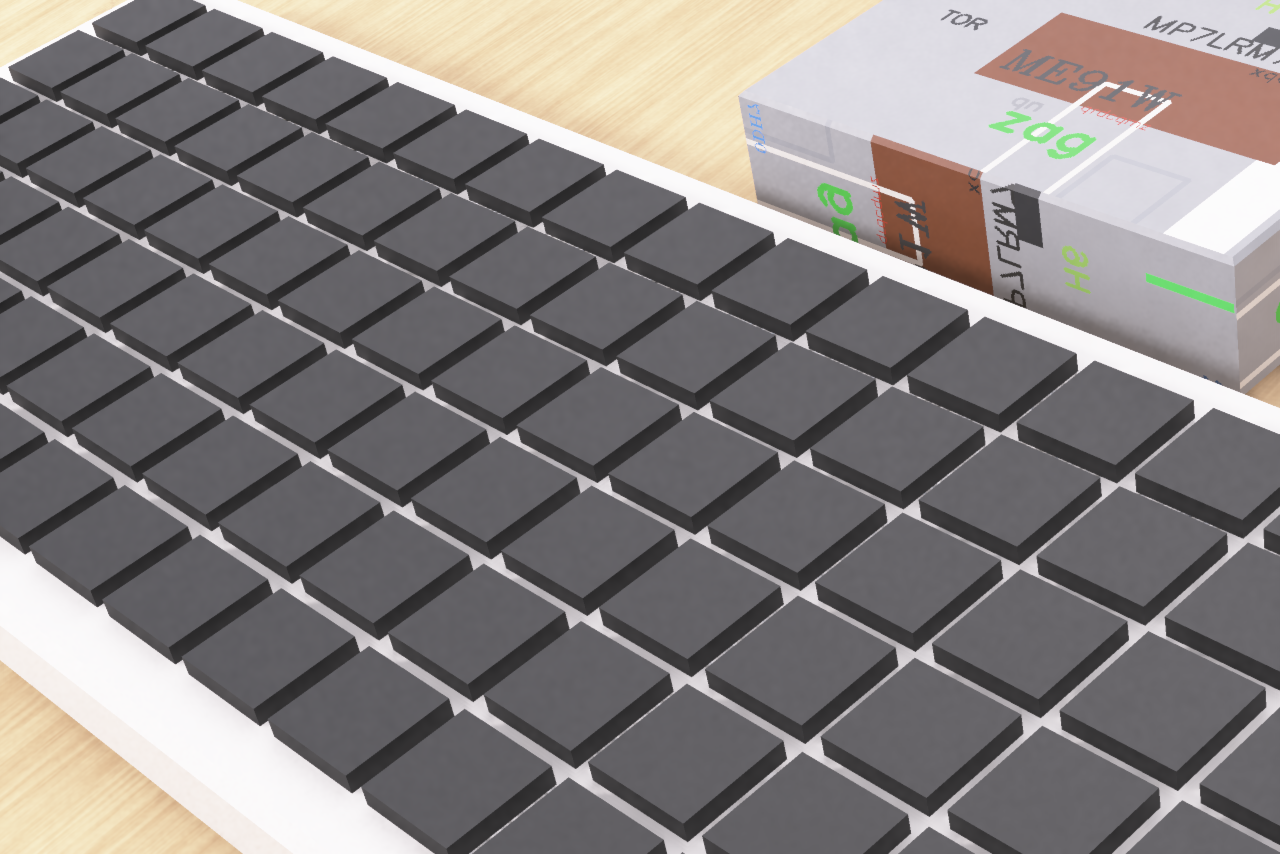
[request] Find the depth of point [476, 830].
[reply] 277 millimeters
[request] Is point [828, 238] nearer to the point the photo was taken from than point [471, 82]? (Y/N)
[reply] Y
[request] How far does the camera sit from point [11, 630]?
[reply] 329 millimeters
[request] Need the closer of point [578, 146] and point [388, 474] to the camera.
[reply] Point [388, 474]
[request] How far back from the lens is point [763, 609]?
[reply] 299 millimeters
[request] Estimate, in the real 3D scene, the distance from point [476, 830] to point [471, 82].
[reply] 211 millimeters
[request] Distance from point [763, 609] to point [828, 238]?
[reply] 84 millimeters
